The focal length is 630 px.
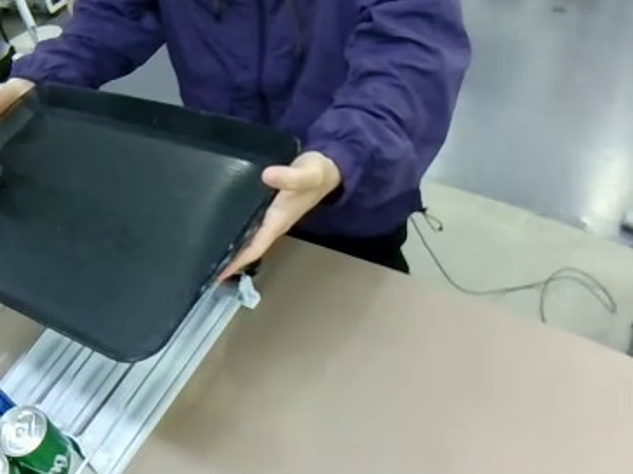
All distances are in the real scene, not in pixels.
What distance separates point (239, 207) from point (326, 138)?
106 millimetres

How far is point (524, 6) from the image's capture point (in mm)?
2901

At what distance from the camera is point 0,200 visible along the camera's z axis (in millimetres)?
646

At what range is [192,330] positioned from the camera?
2.350ft

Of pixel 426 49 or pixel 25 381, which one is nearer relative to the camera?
pixel 426 49

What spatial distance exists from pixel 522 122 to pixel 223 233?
197.3cm

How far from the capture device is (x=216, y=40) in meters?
0.77

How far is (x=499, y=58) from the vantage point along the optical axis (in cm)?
259.6

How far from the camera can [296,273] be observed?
766mm

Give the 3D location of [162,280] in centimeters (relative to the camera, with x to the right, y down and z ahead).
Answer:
(-13.5, 3.7, 54.6)

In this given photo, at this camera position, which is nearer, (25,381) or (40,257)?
(40,257)

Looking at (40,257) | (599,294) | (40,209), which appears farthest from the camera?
(599,294)

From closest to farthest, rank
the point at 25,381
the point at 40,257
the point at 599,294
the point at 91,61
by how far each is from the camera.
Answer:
the point at 40,257 → the point at 25,381 → the point at 91,61 → the point at 599,294

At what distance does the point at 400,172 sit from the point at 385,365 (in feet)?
0.68

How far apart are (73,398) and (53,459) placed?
0.17 meters

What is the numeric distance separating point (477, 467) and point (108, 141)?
52.5cm

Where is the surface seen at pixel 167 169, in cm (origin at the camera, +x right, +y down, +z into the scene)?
(-15.2, -7.2, 64.1)

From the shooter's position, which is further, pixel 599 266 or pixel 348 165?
pixel 599 266

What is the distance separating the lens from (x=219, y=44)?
769 mm

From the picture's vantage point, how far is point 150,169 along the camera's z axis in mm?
643

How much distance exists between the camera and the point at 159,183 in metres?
0.63

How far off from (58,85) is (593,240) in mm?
1693

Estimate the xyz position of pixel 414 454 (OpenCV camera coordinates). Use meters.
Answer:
(0.102, 0.213, 0.600)
